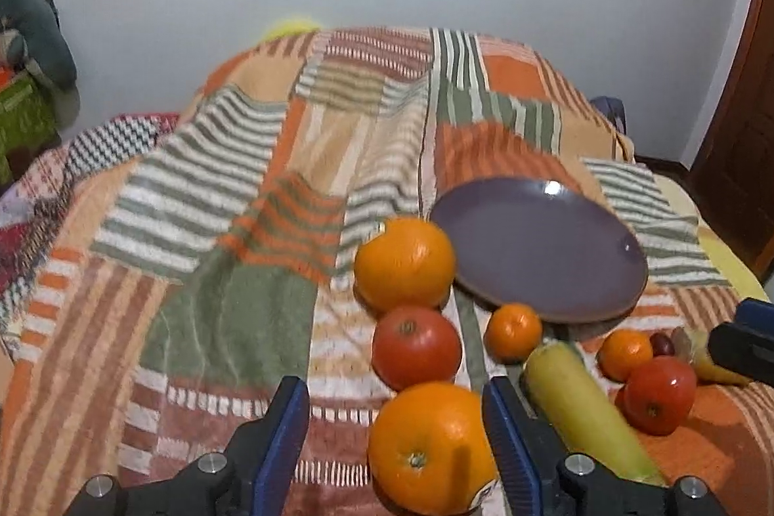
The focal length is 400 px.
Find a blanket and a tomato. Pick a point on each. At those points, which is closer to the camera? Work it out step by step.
Blanket: at (238, 306), depth: about 24.7 cm
Tomato: at (415, 346), depth: about 20.8 cm
Compare the depths: 20.8 < 24.7
Closer to the camera: tomato
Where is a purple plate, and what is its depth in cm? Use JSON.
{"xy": [540, 247], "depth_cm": 33.2}
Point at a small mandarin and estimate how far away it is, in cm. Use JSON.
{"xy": [513, 329], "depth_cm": 23.8}
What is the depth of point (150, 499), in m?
0.064
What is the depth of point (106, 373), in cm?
21.0
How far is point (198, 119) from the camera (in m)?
0.364
